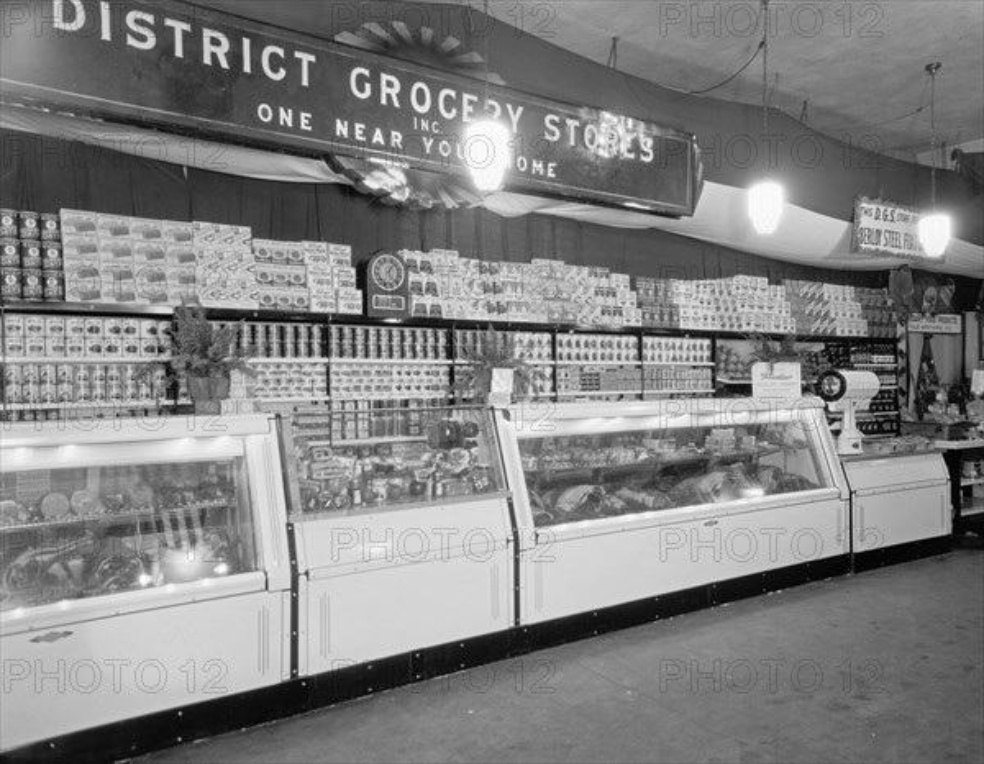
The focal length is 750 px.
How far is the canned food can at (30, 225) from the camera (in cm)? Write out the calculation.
Edge pixels: (29, 211), (29, 239)
Real size ~ 16.2 cm
Size in the image = 239 - 211 = 28 px
Distance from the camera = focal length * real size / size in the image = 750 * 16.2 / 28 = 433.9 cm
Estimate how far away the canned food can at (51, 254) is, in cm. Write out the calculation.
Edge pixels: (51, 241), (51, 270)
Real size ~ 16.8 cm
Size in the image = 270 - 241 = 29 px
Distance from the camera = focal length * real size / size in the image = 750 * 16.8 / 29 = 434.5 cm
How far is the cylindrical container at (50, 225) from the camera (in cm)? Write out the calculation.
Edge pixels: (50, 213), (50, 241)
Real size ~ 16.0 cm
Size in the image = 241 - 213 = 28 px
Distance from the camera = focal length * real size / size in the image = 750 * 16.0 / 28 = 428.6 cm
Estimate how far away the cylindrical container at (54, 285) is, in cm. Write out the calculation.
Edge pixels: (53, 270), (53, 301)
Real size ~ 17.9 cm
Size in the image = 301 - 270 = 31 px
Distance from the camera = focal length * real size / size in the image = 750 * 17.9 / 31 = 433.1 cm
